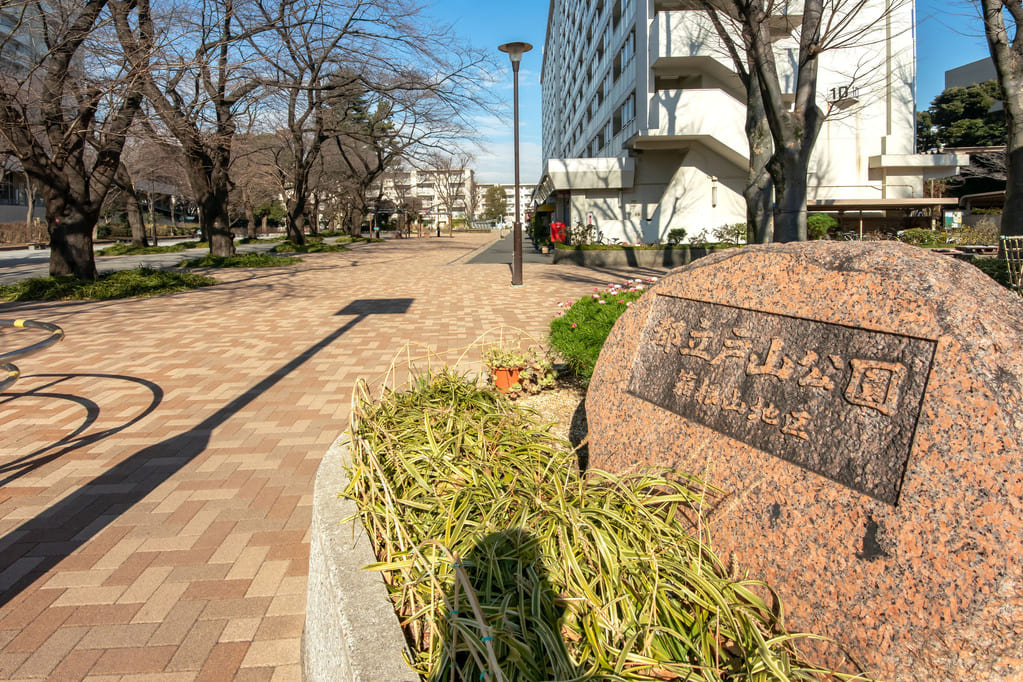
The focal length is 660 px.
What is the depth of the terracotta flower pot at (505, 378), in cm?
548.0
